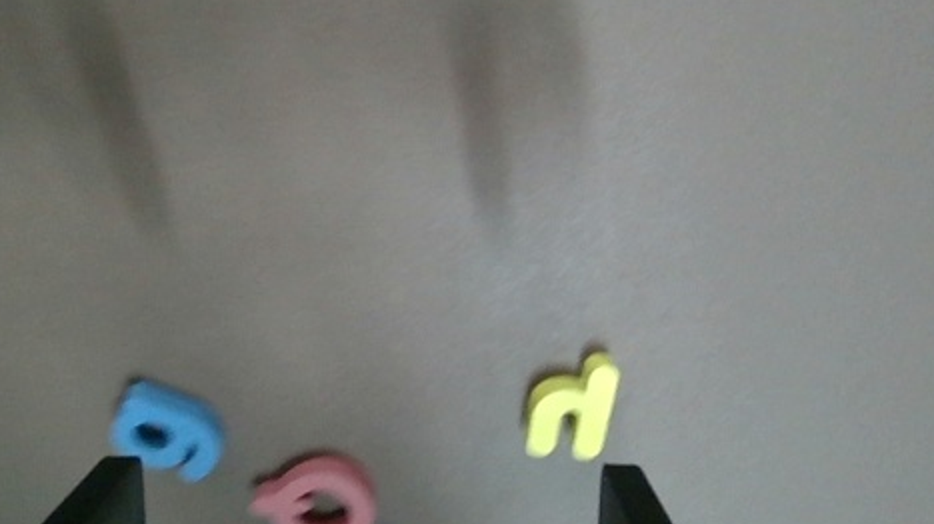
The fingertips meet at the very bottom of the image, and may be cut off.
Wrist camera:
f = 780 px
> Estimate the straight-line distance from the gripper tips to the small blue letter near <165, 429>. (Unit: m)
~0.11 metres
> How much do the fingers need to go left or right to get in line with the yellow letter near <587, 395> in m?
right: 0.06 metres
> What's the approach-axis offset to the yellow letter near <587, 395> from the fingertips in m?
~0.07 metres
